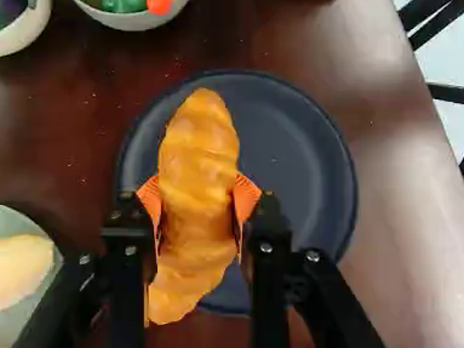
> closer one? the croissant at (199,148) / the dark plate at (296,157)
croissant
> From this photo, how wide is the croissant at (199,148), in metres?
0.038
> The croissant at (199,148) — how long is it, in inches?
5.3
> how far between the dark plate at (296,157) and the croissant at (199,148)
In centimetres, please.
19.5
